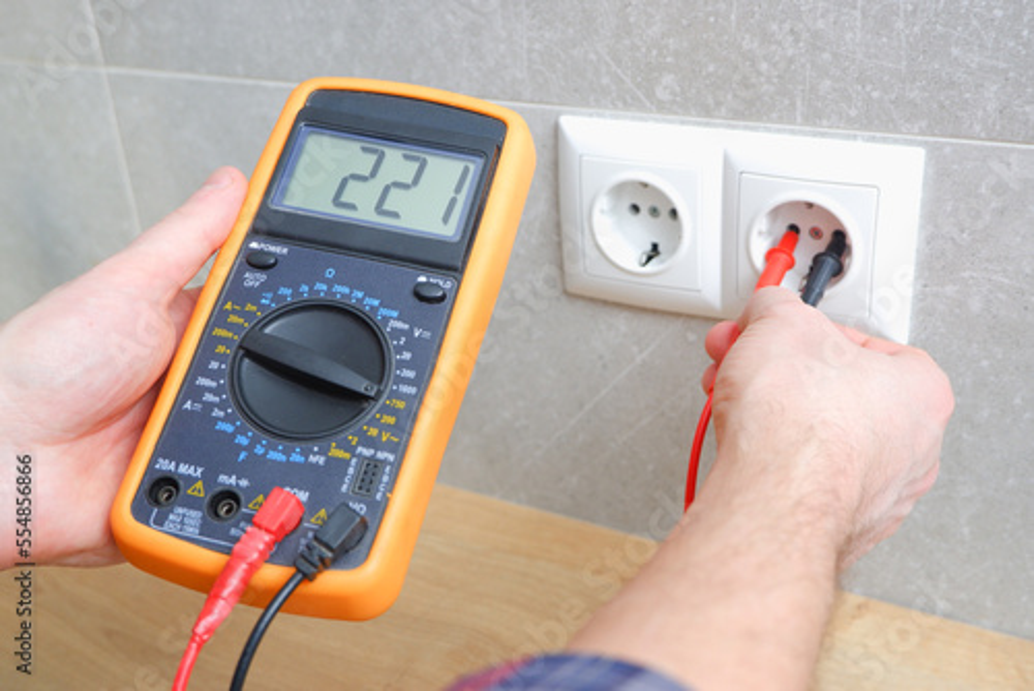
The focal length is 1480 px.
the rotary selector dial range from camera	52.0 cm.
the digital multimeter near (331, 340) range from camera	53.5 cm.
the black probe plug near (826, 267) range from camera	54.3 cm.
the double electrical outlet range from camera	56.2 cm.
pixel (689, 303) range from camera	58.9 cm.
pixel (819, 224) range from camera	55.5 cm.
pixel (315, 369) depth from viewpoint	52.0 cm.
